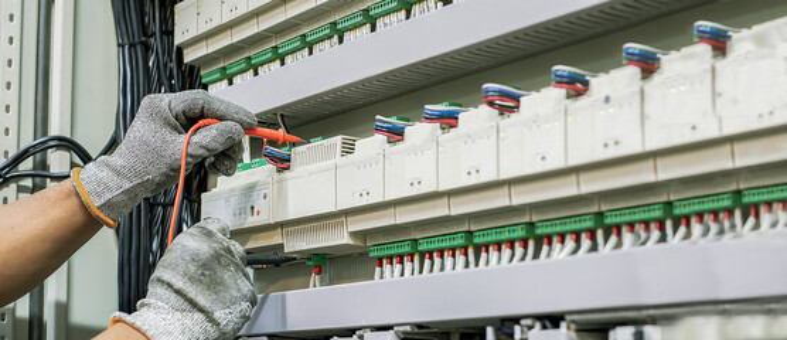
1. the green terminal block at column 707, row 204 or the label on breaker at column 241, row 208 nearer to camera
Should be the green terminal block.
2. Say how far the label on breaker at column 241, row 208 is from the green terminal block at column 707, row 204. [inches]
It comes to 20.9in.
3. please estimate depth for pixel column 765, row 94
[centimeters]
I'd say 88.9cm.
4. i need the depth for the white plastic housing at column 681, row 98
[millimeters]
Depth: 929mm.
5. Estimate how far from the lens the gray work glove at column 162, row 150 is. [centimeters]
Looks like 117.5cm.
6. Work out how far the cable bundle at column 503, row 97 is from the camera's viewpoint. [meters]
1.050m from the camera.
